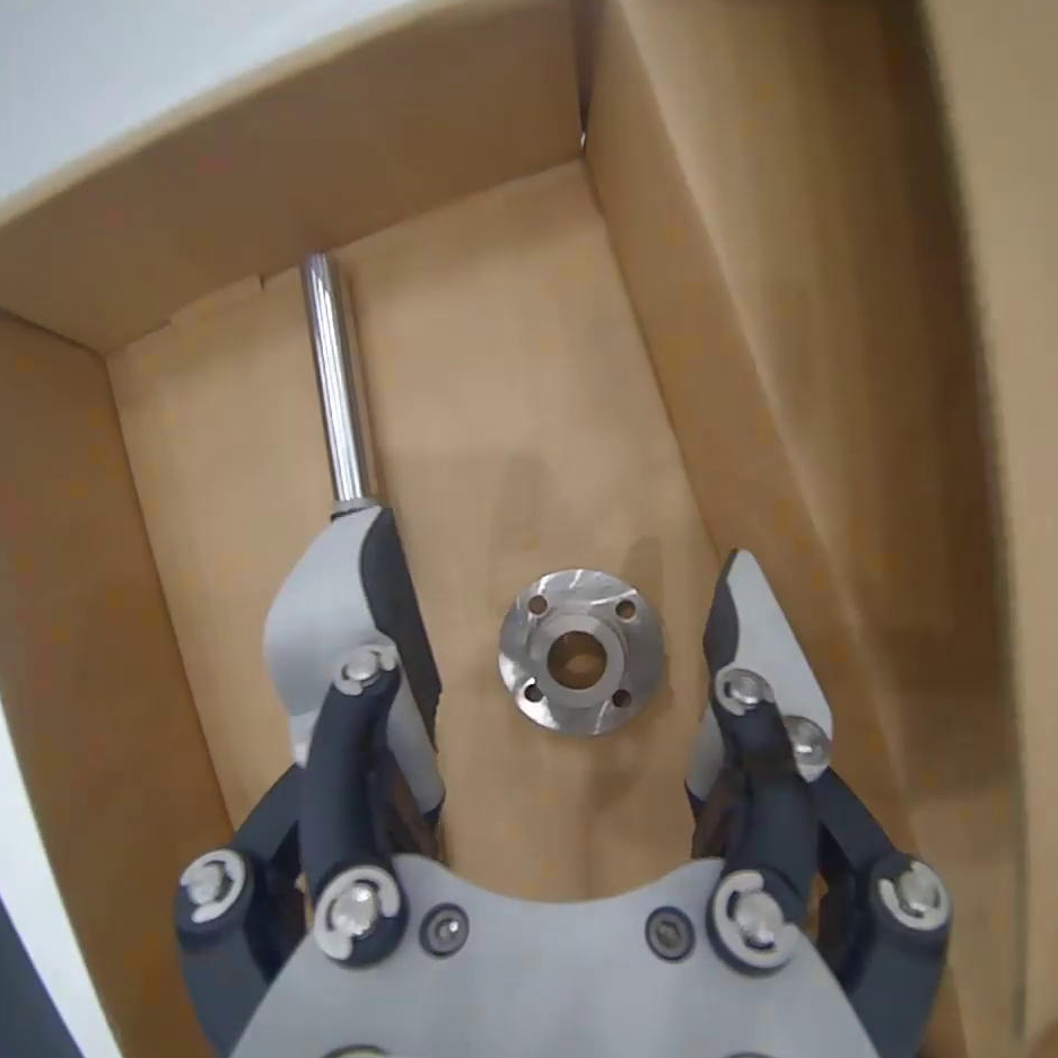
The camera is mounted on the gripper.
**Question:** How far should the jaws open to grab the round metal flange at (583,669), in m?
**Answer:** about 0.054 m

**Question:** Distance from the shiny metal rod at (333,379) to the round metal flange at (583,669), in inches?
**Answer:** about 5.1 in

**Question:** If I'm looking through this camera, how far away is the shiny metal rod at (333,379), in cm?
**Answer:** about 18.0 cm

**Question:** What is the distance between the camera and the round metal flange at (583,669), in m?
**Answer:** about 0.184 m

